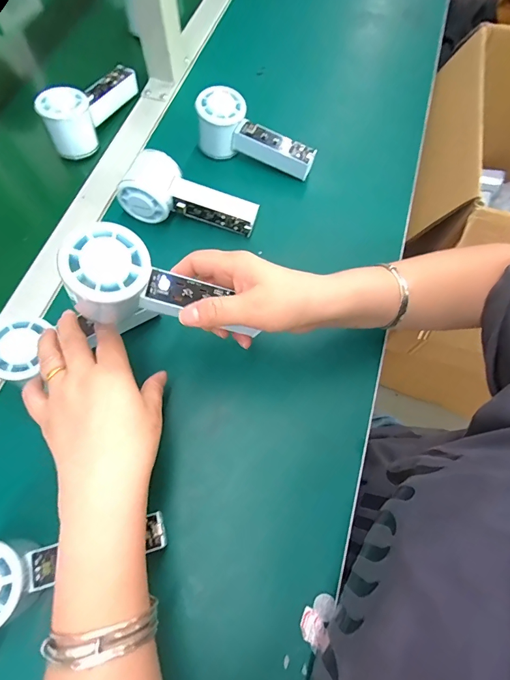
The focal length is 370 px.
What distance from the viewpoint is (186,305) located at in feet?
0.92

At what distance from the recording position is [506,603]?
185 millimetres

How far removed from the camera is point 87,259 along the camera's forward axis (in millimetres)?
249

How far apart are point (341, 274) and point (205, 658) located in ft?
1.04

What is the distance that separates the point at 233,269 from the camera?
0.928 ft

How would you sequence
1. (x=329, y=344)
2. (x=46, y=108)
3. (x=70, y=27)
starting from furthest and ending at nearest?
(x=70, y=27) > (x=46, y=108) > (x=329, y=344)

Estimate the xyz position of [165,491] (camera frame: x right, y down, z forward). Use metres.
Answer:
(-0.078, 0.132, 0.327)

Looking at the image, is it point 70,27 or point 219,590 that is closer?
point 219,590

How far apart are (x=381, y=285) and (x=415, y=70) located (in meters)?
0.46

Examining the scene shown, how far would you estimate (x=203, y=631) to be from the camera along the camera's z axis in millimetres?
294

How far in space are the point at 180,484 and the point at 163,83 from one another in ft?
1.70

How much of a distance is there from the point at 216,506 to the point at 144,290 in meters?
0.20

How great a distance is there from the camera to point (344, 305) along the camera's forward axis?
0.28 metres

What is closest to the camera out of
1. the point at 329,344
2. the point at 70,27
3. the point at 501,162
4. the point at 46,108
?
the point at 329,344

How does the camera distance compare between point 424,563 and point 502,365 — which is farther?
point 502,365

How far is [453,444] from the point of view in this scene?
28.9cm

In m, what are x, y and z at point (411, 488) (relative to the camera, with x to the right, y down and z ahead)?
(0.108, 0.103, 0.259)

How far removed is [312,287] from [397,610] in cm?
20.7

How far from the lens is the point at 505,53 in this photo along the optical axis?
2.061 feet

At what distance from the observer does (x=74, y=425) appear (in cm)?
25.7

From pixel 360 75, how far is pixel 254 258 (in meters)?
0.54

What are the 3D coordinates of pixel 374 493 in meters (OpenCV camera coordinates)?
(0.116, 0.149, 0.365)

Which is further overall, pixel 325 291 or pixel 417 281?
pixel 417 281
